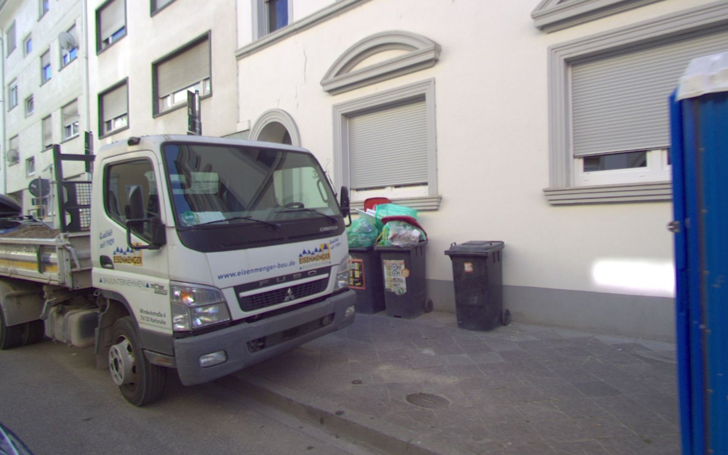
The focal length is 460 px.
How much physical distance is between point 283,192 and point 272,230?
460 mm

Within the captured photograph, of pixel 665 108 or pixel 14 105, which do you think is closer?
pixel 665 108

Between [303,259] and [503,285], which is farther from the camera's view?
[503,285]

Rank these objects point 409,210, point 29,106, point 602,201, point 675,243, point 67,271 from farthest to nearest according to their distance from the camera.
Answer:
point 29,106 → point 409,210 → point 602,201 → point 675,243 → point 67,271

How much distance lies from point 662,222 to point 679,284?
64 cm

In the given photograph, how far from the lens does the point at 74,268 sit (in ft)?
14.6

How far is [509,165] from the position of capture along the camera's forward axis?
584 cm

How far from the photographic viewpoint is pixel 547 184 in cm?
552

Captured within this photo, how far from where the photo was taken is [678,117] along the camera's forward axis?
15.6 ft

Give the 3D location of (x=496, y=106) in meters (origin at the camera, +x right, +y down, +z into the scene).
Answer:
(1.75, -1.54, 5.92)

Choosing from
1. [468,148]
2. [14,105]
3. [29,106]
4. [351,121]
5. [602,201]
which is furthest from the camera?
[14,105]

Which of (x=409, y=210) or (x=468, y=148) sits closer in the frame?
(x=468, y=148)

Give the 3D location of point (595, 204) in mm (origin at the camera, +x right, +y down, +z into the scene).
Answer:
(2639, -252, 5143)

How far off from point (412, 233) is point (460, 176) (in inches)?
41.8

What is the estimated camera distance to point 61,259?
4358mm

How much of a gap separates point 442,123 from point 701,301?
368 cm

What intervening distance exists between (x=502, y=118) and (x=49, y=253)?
5.31m

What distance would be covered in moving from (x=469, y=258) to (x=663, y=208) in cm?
209

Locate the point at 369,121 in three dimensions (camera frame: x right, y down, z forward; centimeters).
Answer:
(9, -174, 766)

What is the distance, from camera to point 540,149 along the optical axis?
5557 mm

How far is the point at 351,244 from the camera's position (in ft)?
15.4

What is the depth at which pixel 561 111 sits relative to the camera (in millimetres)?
5384

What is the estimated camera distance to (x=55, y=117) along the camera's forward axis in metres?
18.9
